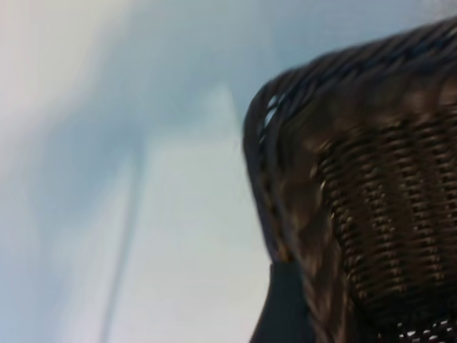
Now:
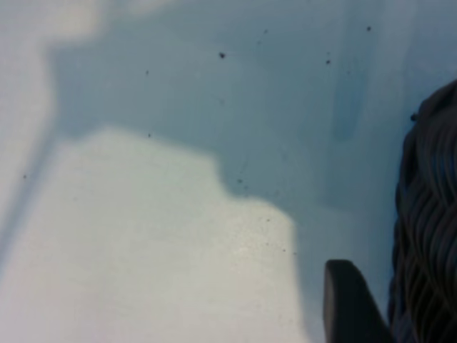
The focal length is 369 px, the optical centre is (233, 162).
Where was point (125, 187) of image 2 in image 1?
[198, 199]
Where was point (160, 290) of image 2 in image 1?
[226, 255]
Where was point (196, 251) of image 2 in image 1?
[240, 228]
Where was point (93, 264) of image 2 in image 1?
[190, 245]
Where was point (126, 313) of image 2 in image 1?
[211, 273]
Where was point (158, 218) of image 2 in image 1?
[217, 212]
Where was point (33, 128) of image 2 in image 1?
[153, 179]
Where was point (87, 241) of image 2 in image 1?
[185, 233]
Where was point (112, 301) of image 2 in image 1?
[202, 267]
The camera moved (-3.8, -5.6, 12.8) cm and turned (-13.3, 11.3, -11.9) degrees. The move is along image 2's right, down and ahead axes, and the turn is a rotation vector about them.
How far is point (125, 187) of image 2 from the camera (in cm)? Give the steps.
Same point in image 1: (198, 199)
Lens distortion: small
Corrected for the turn = (198, 199) rotated by (13.3, -11.3, 11.9) degrees = (124, 97)
Parallax in y = 97 − 187 = -90 px
Pixels from centre = 97 − 162 = -65 px
Depth = (focal length × move down − pixels from centre × move ahead) ÷ parallax = (369 × (-5.6) − (-65) × 12.8) ÷ (-90) = (-2066.4 − (-832)) ÷ (-90) = -1234.4 ÷ (-90) = 13.7 cm
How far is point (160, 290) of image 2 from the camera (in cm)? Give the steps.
Same point in image 1: (226, 255)
Lens distortion: small
Corrected for the turn = (226, 255) rotated by (13.3, -11.3, 11.9) degrees = (143, 158)
Parallax in y = 158 − 290 = -132 px
Pixels from centre = 158 − 162 = -4 px
Depth = (focal length × move down − pixels from centre × move ahead) ÷ parallax = (369 × (-5.6) − (-4) × 12.8) ÷ (-132) = (-2066.4 − (-51.2)) ÷ (-132) = -2015.2 ÷ (-132) = 15.3 cm
